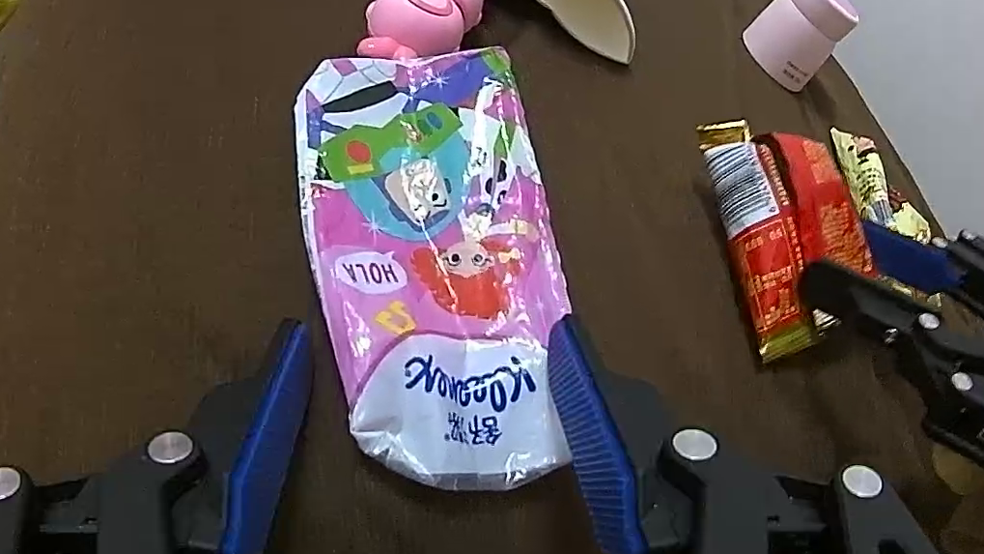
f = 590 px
If the image were flipped vertically, which would be further left, the pink cartoon snack wrapper seen at x=434, y=233 or the red wrapper seen at x=781, y=233?
Answer: the pink cartoon snack wrapper
If someone named the wrong side of the pink cartoon snack wrapper seen at x=434, y=233 for the red wrapper seen at x=781, y=233 from the camera's view, which side would a correction say: right or left?
Answer: right
